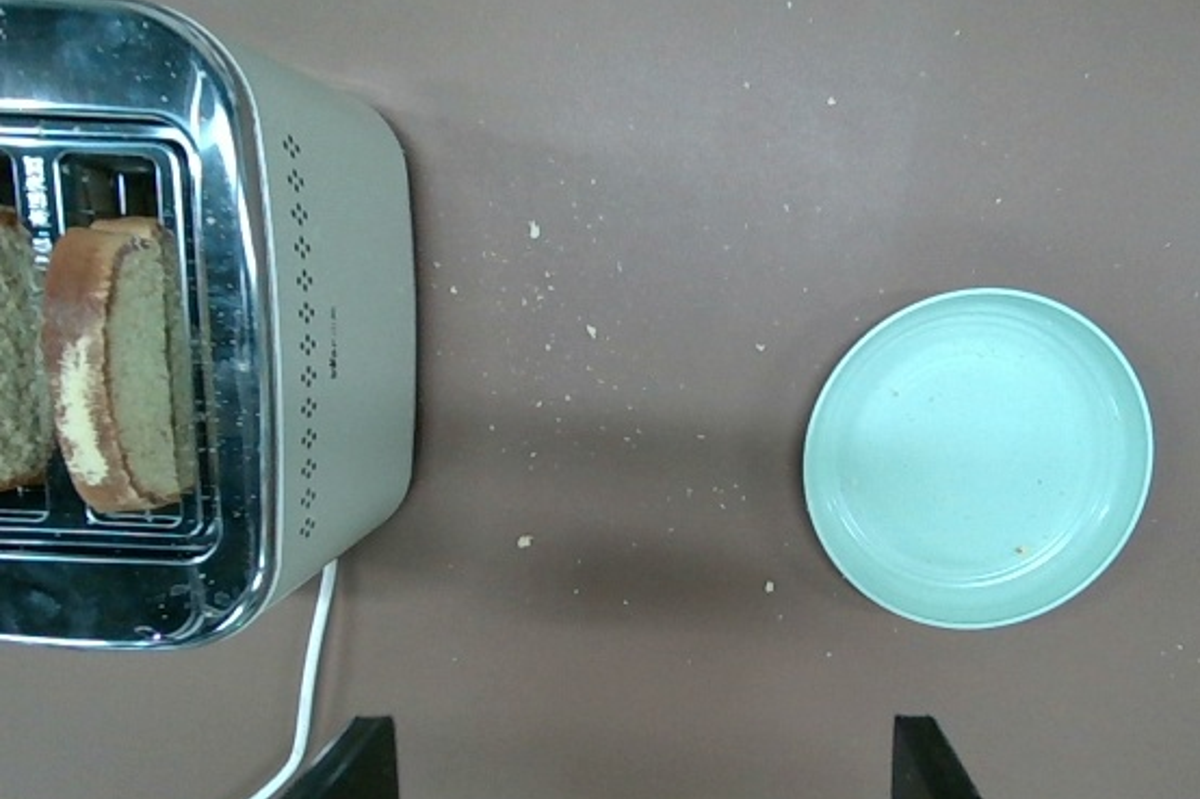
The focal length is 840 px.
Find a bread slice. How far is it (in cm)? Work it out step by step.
Position in the image: (113, 304)
Edges: (100, 221), (134, 509)
Apparent span = sqrt((134 - 100)^2 + (509 - 221)^2) = 290 px
True span: about 9.8 cm
Distance = focal length * true span / apparent span = 840 * 9.8 / 290 = 28.4 cm
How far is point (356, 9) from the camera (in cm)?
45.8
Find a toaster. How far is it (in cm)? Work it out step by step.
Position in the image: (137, 113)
Edges: (207, 33), (207, 639)
Apparent span = 639 - 33 = 606 px
True span: about 22.9 cm
Distance = focal length * true span / apparent span = 840 * 22.9 / 606 = 31.7 cm
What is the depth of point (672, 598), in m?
0.516
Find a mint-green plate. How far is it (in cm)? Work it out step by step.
Position in the image: (980, 449)
Edges: (854, 583), (1104, 333)
Apparent span = sqrt((1104 - 854)^2 + (583 - 333)^2) = 354 px
True span: about 19.9 cm
Distance = focal length * true span / apparent span = 840 * 19.9 / 354 = 47.2 cm
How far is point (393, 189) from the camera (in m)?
0.438
